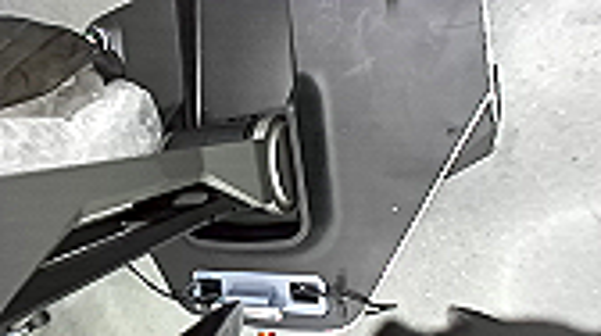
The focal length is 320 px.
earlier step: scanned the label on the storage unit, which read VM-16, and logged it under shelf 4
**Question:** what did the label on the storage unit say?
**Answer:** it said VM-16

**Question:** distance the spot @ (76, 126) and the spot at pixel (355, 187)
**Answer:** The direct distance between the spot @ (76, 126) and the spot at pixel (355, 187) works out to 31 centimeters.

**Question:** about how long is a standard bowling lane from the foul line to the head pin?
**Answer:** it's about 60 feet, or roughly 18 meters.

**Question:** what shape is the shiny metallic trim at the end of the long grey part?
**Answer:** curved, like part of a ring

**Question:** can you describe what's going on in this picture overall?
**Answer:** a large dark grey panel with a recess in it sits over a pale floor, and a long grey part reaches in from the left with a shiny curved trim at its end. there's some crumpled see-through plastic on the left and a pale blue piece near the bottom. the image is pretty blurry.

**Question:** Estimate the distance from the camera to the spot at pixel (549, 266).
**Answer:** The estimated depth of the spot at pixel (549, 266) from the camera is 61 centimeters.

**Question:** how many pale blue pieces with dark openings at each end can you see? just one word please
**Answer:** one

